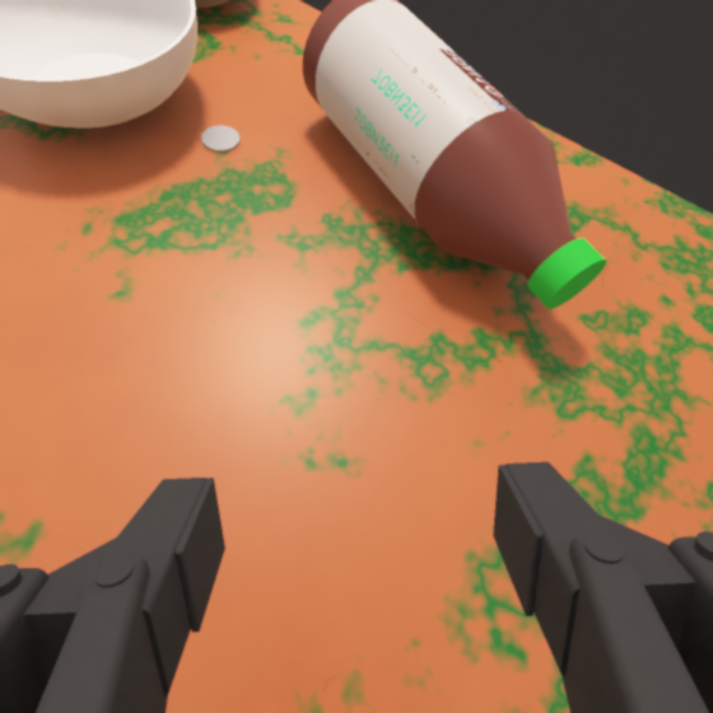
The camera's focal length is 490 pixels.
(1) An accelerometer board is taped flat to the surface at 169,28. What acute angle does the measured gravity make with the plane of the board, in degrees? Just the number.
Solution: 37
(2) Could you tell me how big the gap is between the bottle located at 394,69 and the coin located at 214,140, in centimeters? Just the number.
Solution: 4.7
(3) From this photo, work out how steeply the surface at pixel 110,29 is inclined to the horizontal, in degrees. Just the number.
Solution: 40
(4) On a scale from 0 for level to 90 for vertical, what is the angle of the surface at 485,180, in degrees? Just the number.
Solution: 49
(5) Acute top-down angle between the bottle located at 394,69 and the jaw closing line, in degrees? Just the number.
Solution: 61
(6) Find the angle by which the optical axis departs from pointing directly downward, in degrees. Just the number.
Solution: 30
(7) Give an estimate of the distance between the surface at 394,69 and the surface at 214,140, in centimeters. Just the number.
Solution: 11.0
